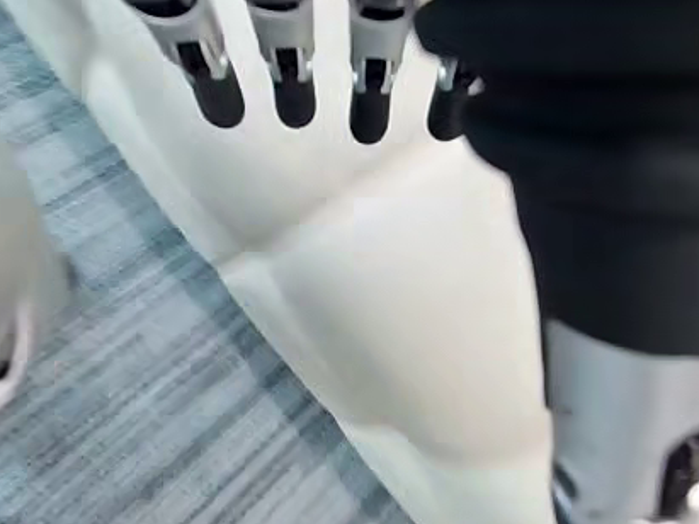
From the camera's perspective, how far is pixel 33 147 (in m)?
0.577

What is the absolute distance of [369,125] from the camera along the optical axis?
17.5cm

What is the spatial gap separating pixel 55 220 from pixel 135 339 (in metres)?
0.157

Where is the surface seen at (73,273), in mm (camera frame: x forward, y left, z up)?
(572, 300, -11)

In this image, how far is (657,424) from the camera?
6.1cm

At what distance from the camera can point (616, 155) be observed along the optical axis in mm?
49

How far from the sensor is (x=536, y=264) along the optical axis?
0.064 metres

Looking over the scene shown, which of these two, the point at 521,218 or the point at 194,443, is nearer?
the point at 521,218

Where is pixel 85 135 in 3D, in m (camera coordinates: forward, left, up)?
(0.596, 0.303, 0.147)

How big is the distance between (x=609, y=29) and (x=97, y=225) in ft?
2.037

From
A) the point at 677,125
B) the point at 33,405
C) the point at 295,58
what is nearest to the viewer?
the point at 677,125

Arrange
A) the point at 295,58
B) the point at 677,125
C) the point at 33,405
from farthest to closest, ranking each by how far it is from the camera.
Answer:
1. the point at 33,405
2. the point at 295,58
3. the point at 677,125

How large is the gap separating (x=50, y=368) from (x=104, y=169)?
224mm

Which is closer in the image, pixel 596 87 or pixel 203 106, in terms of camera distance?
pixel 596 87

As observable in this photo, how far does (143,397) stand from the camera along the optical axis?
0.576 metres

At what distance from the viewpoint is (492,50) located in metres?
0.055

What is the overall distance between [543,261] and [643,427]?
0.024m

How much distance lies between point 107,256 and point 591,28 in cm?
61.2

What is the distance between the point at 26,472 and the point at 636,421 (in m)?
0.625

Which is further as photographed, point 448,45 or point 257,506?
point 257,506

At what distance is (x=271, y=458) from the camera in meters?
0.608

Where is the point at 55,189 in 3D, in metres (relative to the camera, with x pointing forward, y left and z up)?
(0.578, 0.325, 0.081)

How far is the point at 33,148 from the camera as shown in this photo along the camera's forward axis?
22.72 inches
